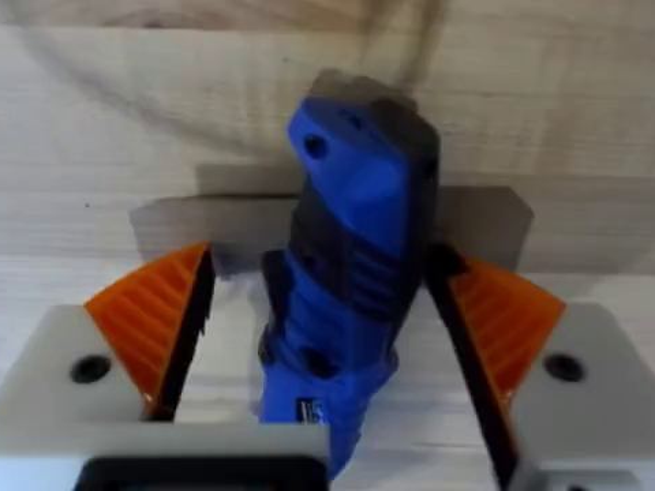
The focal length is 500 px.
(1) How much farther away does pixel (258, 274) sit than the screwdriver at (345, 259)? Roughly is fine.
Solution: About 2 inches further away.
(2) Which of the two, pixel (612, 332) or pixel (109, 177), is further from the camera?
Solution: It's pixel (109, 177).
(3) Pixel (395, 235) is how far from the camera? Roughly is fine.
Solution: 6 inches or so.
(4) Say which is nearer to the lens: pixel (333, 34) or pixel (257, 329).
Solution: Pretty sure it's pixel (333, 34).
(5) I'd like to know the distance between pixel (257, 329) and pixel (168, 72). Roughly is fine.
Solution: Approximately 5 inches.
(6) Is the gap between the camera and pixel (168, 72) smaller than 3 inches?
Solution: nope
(7) What is the Euclidean distance between pixel (612, 332) and pixel (258, 274)? Roughly is fine.
Solution: Close to 5 inches.
